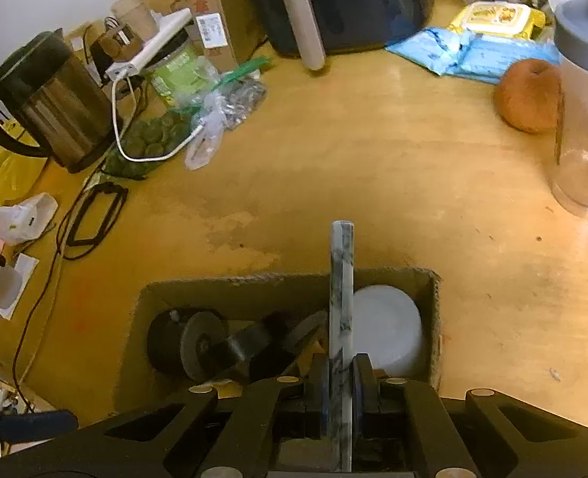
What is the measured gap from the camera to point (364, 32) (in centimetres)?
51.5

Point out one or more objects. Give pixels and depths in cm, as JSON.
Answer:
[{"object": "brown round fruit", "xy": [526, 95], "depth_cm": 31.9}, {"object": "box", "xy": [287, 279], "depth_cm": 27.2}, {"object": "white lid", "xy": [388, 324], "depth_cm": 23.2}, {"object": "thin marbled slab", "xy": [341, 292], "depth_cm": 12.0}]

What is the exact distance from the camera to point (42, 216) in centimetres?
61.5

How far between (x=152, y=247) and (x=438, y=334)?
14.35 inches

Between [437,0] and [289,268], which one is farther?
[437,0]

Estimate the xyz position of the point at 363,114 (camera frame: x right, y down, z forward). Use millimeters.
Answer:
(81, -151, 461)

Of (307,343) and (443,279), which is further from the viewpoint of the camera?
(443,279)

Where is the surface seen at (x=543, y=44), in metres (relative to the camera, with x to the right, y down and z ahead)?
(0.288, -0.242, 0.369)

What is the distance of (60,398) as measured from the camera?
1.286ft

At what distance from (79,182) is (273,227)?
1.541 feet

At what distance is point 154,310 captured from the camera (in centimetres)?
32.1

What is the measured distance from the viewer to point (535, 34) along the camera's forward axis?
0.41 metres

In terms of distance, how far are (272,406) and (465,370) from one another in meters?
0.23

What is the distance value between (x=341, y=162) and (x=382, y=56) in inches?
8.71

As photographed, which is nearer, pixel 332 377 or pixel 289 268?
pixel 332 377

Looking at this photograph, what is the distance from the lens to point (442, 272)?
308 millimetres

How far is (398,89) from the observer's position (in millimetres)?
467

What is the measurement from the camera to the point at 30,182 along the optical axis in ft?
2.48
